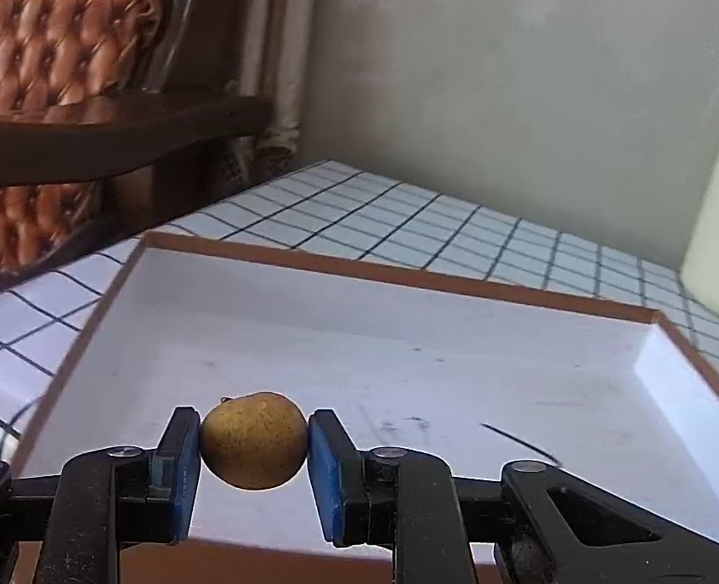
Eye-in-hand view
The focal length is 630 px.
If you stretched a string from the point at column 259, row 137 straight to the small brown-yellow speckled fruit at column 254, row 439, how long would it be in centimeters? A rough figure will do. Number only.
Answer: 67
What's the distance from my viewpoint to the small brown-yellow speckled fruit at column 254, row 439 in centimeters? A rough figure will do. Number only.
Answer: 13
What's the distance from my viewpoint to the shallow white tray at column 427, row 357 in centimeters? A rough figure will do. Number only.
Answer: 37
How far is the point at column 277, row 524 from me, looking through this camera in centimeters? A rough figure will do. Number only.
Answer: 23
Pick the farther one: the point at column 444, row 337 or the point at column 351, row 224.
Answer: point at column 351, row 224
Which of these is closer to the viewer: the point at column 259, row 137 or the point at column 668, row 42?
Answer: point at column 668, row 42
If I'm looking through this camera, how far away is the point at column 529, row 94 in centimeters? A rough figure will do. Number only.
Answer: 67
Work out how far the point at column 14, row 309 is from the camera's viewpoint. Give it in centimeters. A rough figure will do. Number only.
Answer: 32
